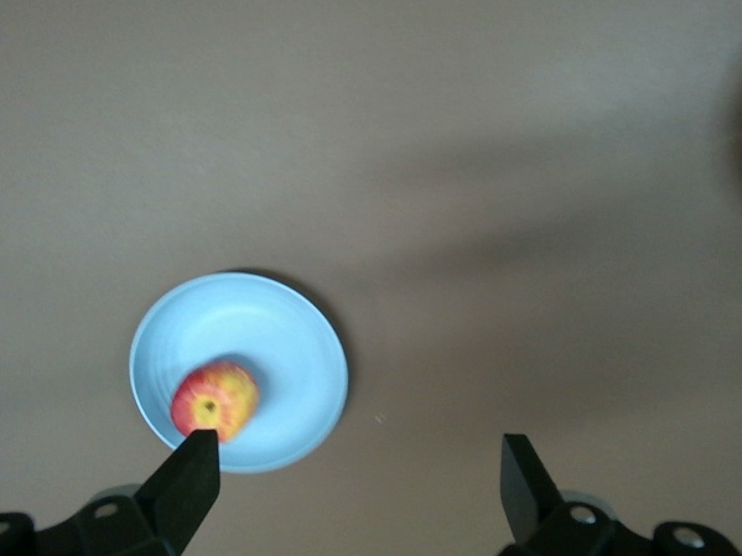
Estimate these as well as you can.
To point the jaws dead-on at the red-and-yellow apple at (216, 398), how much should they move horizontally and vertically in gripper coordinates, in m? Left 0.141 metres; down 0.061 metres.
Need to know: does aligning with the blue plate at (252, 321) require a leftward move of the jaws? Yes.
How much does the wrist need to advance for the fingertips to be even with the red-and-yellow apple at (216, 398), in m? 0.243 metres.
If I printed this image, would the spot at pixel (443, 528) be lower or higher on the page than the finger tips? Lower.
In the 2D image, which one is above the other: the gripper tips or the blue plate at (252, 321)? The blue plate at (252, 321).
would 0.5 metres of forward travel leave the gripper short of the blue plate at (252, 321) No.
